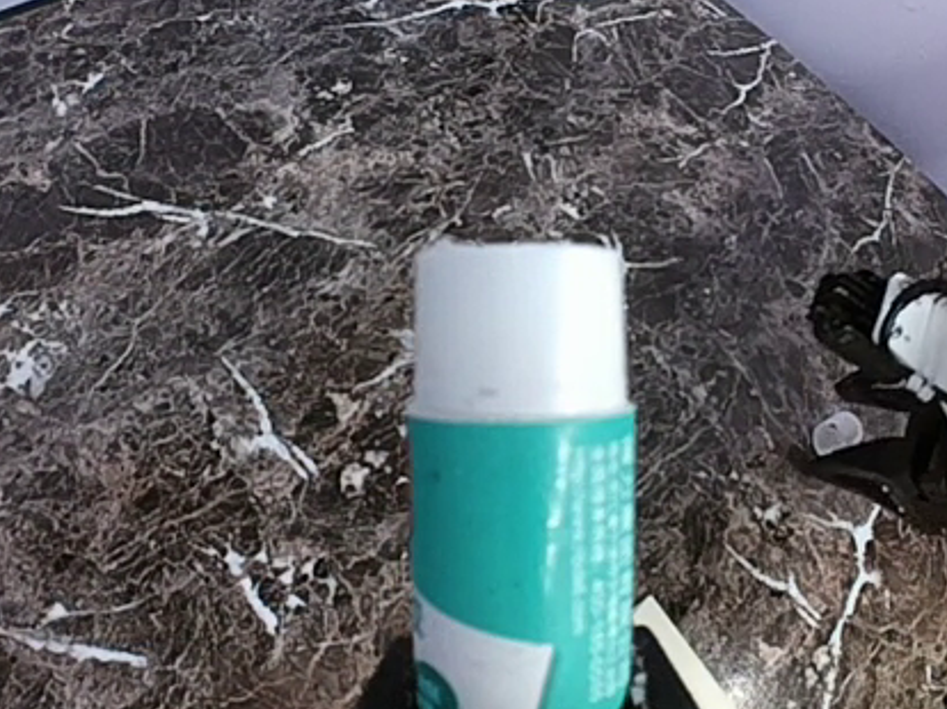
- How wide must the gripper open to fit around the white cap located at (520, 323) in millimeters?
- 21 mm
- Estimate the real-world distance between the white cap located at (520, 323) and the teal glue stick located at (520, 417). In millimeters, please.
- 9 mm
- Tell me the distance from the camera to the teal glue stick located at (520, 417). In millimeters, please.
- 71 mm
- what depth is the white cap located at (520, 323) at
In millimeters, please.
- 72 mm
